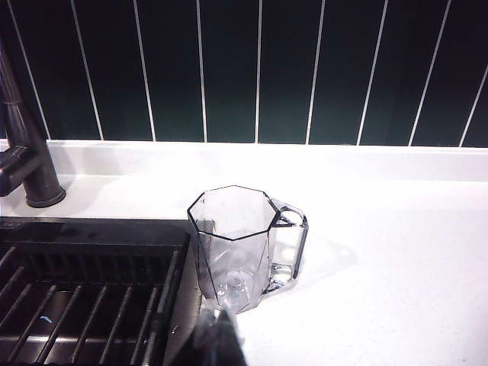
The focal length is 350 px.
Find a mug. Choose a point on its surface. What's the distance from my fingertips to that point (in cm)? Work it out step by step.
Where the fingertips would meet: at (215, 316), depth ≈ 9.6 cm
Mug: at (229, 216), depth ≈ 34.9 cm
Ahead = object depth − fingertip depth = 34.9 − 9.6 = 25.3 cm
Right of the fingertips ≈ -1.0 cm
Down from the fingertips ≈ -0.2 cm
Straight-line distance = √(ahead² + right² + down²) = √(25.3² + (-1.0)² + (-0.2)²) = 25.3 cm
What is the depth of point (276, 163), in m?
0.53
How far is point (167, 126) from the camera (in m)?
0.51
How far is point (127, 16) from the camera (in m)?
0.44
